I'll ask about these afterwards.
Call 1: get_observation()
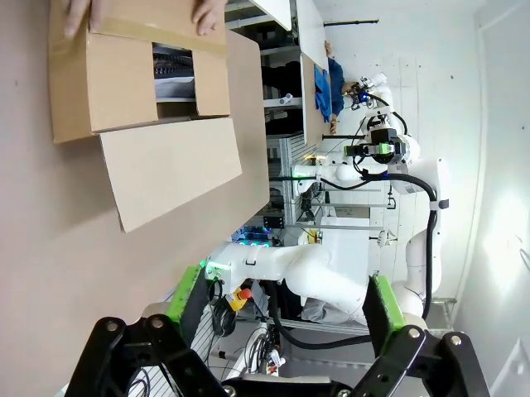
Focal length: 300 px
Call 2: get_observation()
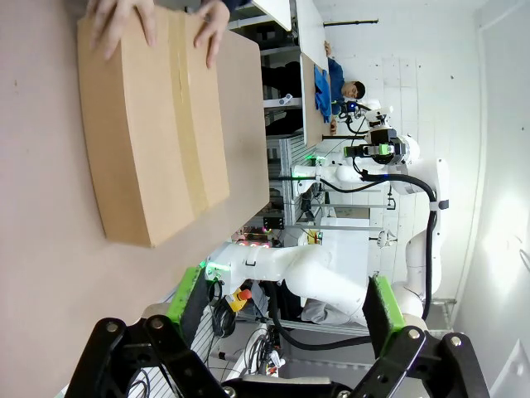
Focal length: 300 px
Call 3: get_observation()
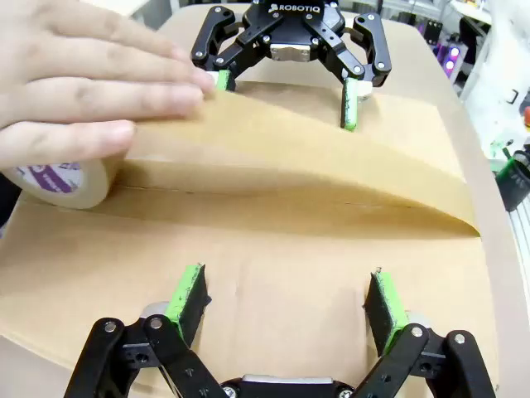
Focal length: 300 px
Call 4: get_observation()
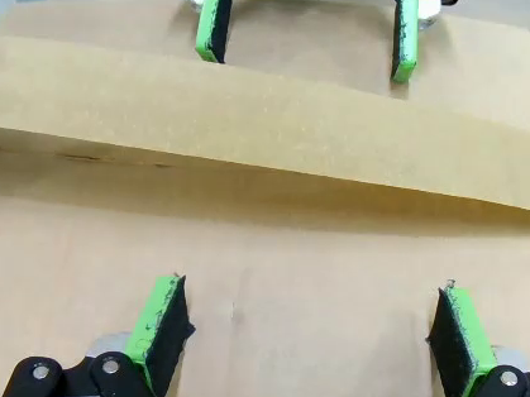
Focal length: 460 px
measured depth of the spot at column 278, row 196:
7 inches
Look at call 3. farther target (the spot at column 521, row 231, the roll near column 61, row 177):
the spot at column 521, row 231
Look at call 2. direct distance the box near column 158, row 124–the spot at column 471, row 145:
133 inches
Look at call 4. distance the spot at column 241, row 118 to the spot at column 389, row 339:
4 inches
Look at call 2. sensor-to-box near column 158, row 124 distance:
16 inches
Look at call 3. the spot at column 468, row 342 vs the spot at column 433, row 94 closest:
the spot at column 468, row 342
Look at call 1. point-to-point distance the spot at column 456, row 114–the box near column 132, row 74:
131 inches
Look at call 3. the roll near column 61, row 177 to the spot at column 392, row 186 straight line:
8 inches
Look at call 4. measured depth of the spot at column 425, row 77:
8 inches
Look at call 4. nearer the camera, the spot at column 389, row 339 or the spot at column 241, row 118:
the spot at column 389, row 339
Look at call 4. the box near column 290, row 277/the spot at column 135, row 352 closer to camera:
the spot at column 135, row 352
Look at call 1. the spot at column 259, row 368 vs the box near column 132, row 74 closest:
the box near column 132, row 74
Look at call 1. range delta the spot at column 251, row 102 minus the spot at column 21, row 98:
27 inches
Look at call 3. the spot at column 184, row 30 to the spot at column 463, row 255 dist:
25 inches
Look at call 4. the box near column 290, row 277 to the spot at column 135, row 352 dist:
3 inches
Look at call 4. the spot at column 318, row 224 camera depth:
6 inches
